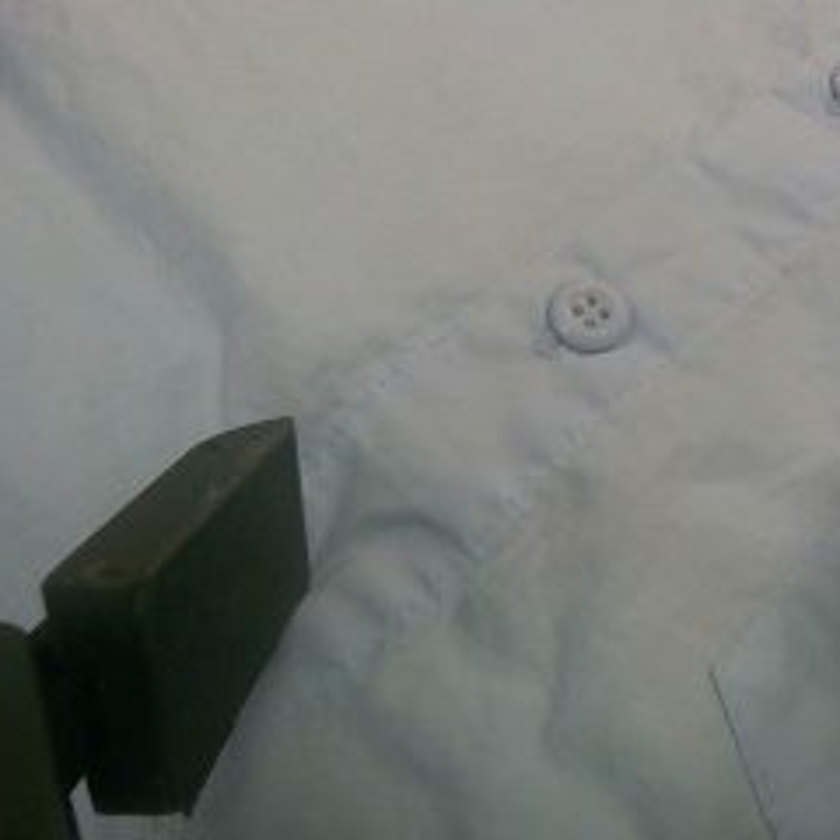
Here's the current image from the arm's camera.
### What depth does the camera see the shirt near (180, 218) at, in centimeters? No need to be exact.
Roughly 13 cm.

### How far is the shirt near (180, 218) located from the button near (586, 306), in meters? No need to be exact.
Roughly 0.07 m.

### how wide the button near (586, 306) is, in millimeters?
Roughly 12 mm.

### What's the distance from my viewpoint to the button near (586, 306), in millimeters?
Roughly 118 mm.

